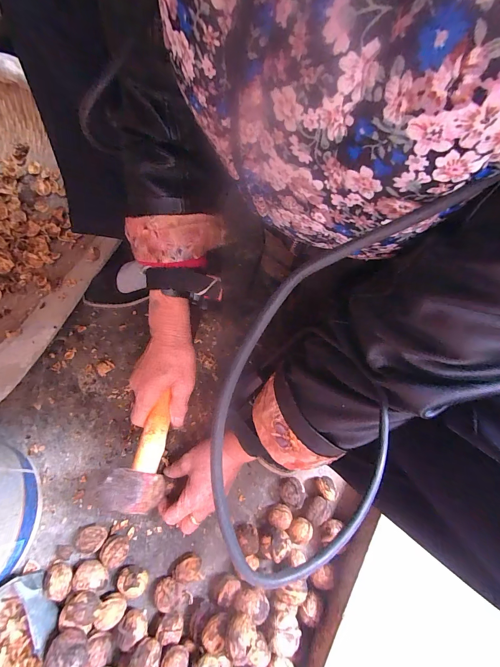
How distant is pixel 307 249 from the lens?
11.41 inches

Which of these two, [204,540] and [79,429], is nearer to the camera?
[204,540]

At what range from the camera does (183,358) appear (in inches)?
13.00

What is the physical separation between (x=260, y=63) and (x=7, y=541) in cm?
46.4

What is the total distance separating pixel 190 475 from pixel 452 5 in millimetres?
377

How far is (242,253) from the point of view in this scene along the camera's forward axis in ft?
1.84

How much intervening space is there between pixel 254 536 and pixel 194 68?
1.393 feet

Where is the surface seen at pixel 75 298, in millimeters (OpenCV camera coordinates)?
(-277, -56, 479)

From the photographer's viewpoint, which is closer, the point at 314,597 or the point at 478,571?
the point at 478,571

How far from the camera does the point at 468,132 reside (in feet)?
0.27

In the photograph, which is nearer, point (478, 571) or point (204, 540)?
point (478, 571)

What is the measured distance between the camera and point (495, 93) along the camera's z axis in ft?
0.23

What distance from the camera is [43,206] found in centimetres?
59.4

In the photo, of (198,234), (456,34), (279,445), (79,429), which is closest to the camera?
(456,34)

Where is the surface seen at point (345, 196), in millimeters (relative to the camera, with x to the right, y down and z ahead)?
(41, -58, 128)

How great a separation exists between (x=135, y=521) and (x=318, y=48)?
46.1cm

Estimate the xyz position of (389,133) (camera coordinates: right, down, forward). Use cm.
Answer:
(4.2, -6.1, 9.1)

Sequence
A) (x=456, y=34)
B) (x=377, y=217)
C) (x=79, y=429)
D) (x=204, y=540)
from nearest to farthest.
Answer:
(x=456, y=34), (x=377, y=217), (x=204, y=540), (x=79, y=429)

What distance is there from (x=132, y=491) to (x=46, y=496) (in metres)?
0.21

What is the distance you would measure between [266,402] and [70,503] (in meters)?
0.31

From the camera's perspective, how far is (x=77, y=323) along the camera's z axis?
1.613ft

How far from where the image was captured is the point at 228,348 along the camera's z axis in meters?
0.49

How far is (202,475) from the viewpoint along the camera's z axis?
33.7 cm
